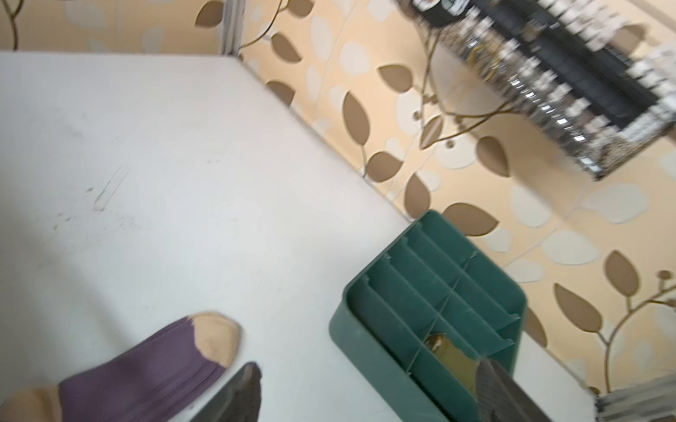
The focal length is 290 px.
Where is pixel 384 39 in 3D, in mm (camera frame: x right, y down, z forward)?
(95, -319, 574)

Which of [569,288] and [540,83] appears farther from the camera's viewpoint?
[569,288]

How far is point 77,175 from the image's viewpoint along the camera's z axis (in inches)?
16.94

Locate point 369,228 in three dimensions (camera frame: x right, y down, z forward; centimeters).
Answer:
(6.8, 3.2, 57.7)

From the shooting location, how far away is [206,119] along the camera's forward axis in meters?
0.606

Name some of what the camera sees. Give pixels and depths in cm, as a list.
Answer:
- dark green divided tray [349, 333]: 36.2 cm
- olive sock [452, 355]: 37.0 cm

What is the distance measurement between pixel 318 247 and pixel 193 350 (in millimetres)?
225

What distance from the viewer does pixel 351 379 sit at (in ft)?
1.233

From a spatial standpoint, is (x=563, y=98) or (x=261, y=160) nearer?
(x=563, y=98)

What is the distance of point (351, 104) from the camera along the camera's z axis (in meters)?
0.671

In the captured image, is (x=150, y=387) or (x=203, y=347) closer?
(x=150, y=387)

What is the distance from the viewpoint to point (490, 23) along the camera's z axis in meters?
0.328

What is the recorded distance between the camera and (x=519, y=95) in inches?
12.96

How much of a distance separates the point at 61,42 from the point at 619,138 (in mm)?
924

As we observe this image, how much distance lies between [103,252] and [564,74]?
22.12 inches

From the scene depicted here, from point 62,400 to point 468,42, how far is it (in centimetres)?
53.7

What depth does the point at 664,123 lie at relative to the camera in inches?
9.88

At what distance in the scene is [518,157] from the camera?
0.487m
